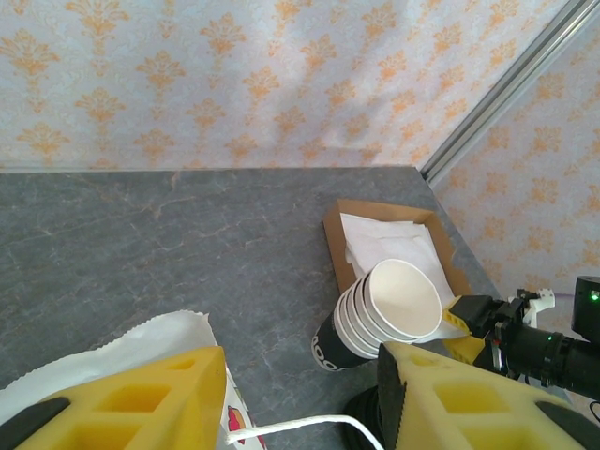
Query: how far is it pixel (548, 400) to pixel (542, 419)
Measure in mm.
Result: 7 mm
Query: how far is it pixel (295, 267) to pixel (363, 168)
Measure in mm.
Result: 321 mm
Query: how far is it pixel (571, 184) to pixel (24, 263)
Measure in mm.
Result: 844 mm
Query: When you look at this picture and think about how far things are from the camera, which would you say is nearer, pixel (542, 419) or pixel (367, 95)?
Result: Pixel (542, 419)
Query: Let me know the depth of pixel (24, 263). Measure in mm.
Result: 432 mm
Query: Which of pixel (571, 184) or pixel (548, 400) is the shorter distance from the camera?
Result: Pixel (548, 400)
Query: What's the difference between how far pixel (363, 168) is and how far pixel (295, 267) is from the camera? Measure in mm.
Result: 216 mm
